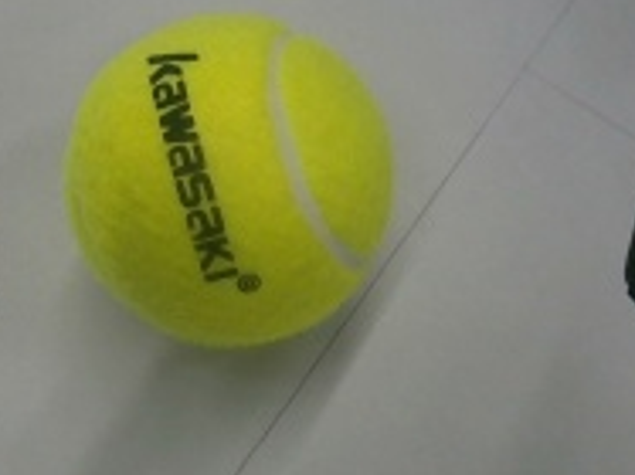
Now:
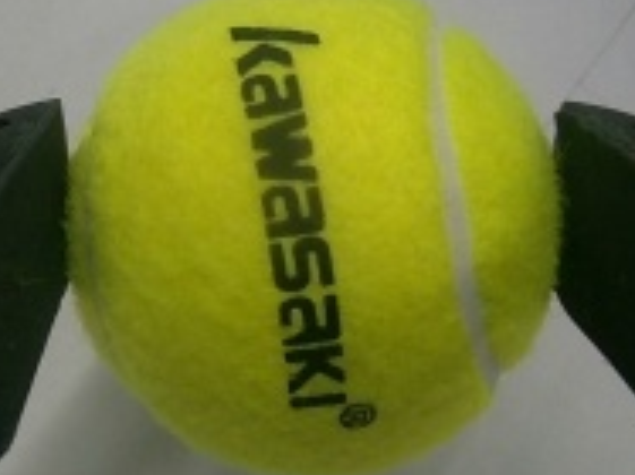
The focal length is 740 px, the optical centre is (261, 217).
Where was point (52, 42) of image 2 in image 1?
[53, 57]
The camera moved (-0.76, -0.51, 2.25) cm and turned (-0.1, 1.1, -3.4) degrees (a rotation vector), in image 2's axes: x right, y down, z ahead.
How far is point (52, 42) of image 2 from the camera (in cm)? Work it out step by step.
Same point in image 1: (53, 57)
Lens distortion: small
Without the rotation = (53, 57) rotated by (0.1, -1.1, 3.4) degrees = (47, 42)
Disparity in x = 47 − 52 = -5 px, too small to triangulate
Depth by eye ≈ 17.4 cm
